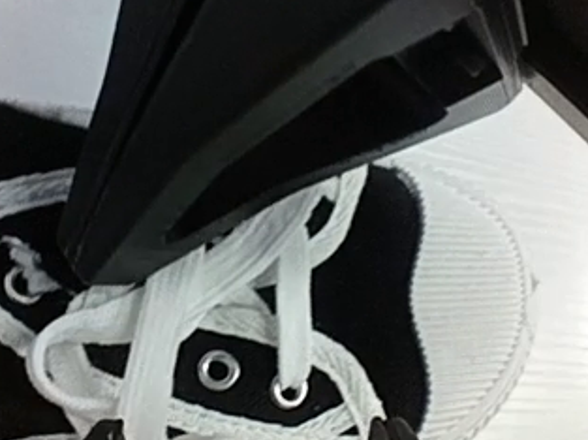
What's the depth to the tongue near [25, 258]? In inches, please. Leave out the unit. 4.4
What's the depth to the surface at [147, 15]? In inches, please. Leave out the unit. 3.1
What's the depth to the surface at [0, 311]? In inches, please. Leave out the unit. 4.3
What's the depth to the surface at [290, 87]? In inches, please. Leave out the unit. 2.8
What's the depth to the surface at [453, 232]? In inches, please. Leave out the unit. 6.5
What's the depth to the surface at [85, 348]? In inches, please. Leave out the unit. 4.5
